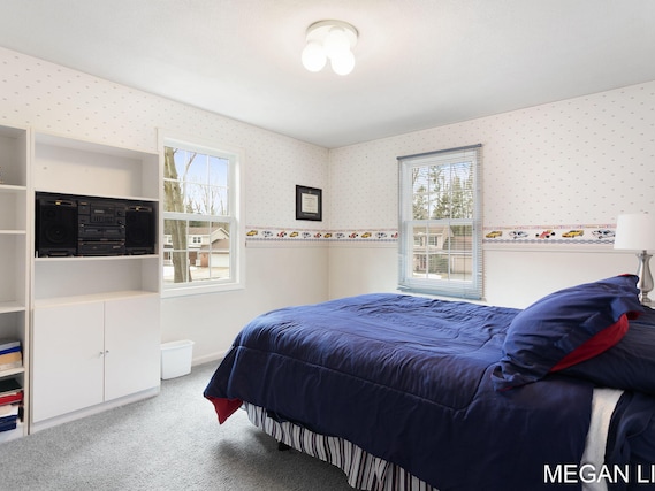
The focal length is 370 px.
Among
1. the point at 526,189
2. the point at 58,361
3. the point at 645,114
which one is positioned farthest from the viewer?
the point at 526,189

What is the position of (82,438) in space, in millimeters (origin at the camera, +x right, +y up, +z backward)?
(-1467, -1157, -2239)

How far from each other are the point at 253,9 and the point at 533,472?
2.42 m

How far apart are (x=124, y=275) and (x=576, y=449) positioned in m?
3.13

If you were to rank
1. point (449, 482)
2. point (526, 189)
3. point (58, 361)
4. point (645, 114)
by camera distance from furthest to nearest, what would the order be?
point (526, 189) → point (645, 114) → point (58, 361) → point (449, 482)

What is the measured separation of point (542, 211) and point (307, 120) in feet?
7.92

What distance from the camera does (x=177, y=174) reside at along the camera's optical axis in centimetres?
359

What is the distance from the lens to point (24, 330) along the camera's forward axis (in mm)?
2310

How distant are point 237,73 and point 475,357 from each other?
8.26ft

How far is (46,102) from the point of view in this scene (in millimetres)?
2672

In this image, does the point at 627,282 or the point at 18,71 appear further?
the point at 18,71

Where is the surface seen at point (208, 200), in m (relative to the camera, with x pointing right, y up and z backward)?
(-1.21, 0.46, -3.80)

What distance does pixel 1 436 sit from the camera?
2179 millimetres

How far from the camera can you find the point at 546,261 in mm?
3324

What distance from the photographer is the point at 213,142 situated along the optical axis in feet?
12.0

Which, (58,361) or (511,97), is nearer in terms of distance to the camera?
(58,361)

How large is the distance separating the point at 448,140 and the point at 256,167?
2086 mm

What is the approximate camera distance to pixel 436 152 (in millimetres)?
3963

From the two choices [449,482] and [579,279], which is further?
[579,279]

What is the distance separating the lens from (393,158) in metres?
4.37

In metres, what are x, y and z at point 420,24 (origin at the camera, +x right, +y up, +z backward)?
(0.54, 1.29, -2.16)

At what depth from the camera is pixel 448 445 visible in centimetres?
133

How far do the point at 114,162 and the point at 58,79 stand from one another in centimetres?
66
